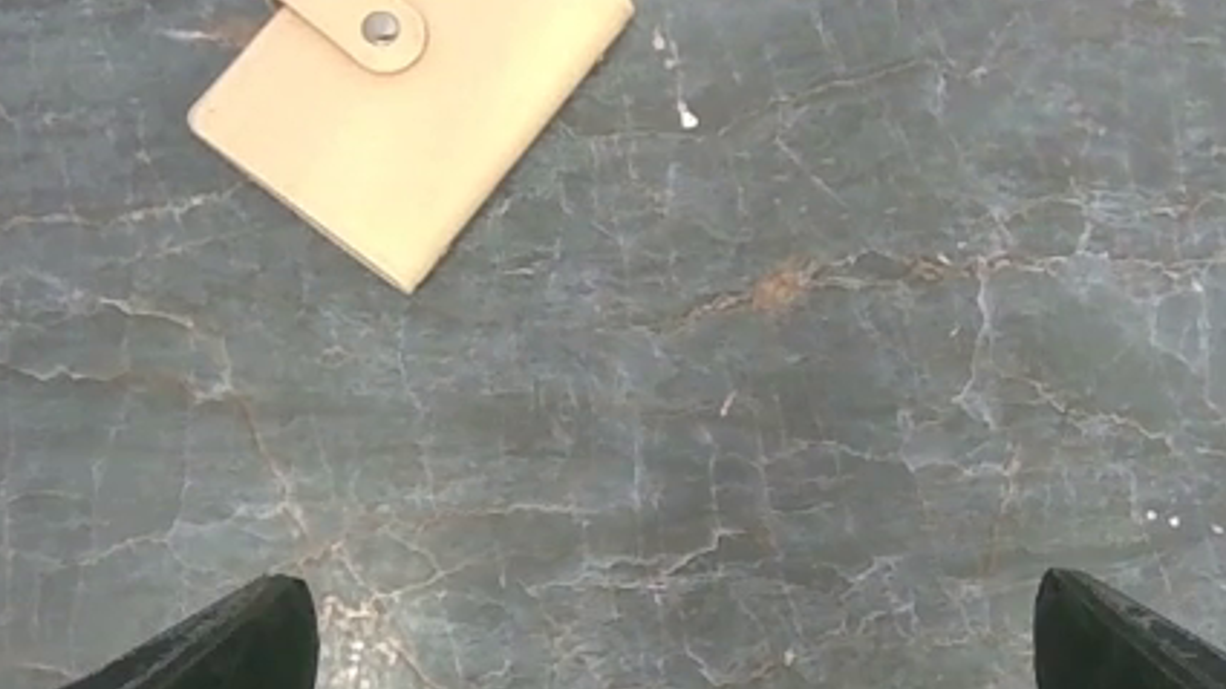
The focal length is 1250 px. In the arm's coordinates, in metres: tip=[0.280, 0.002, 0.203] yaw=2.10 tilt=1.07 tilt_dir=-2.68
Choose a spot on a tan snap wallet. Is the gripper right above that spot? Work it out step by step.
Tan snap wallet: pixel (411, 30)
Spot straight below the gripper: (594, 640)
Gap right in the image ≈ -0.050 m
Gap up in the image ≈ 0.162 m
Image right, in the arm's axes = (cos(yaw), sin(yaw)) = (cos(2.10), sin(2.10)) = (-0.505, 0.863)
Image up, in the arm's axes = (-sin(yaw), cos(yaw)) = (-0.863, -0.505)
Move = gap right · image right + gap up · image up = -0.050 · (-0.505, 0.863) + 0.162 · (-0.863, -0.505) = (-0.115, -0.125) m
Goal = tip + move = (0.280, 0.002) + (-0.115, -0.125) = (0.165, -0.123) m
Length of the move = √((-0.115)² + (-0.125)²) = 0.170 m
Lined up (within 0.02 m)? 0.170 ≥ 0.02, so no
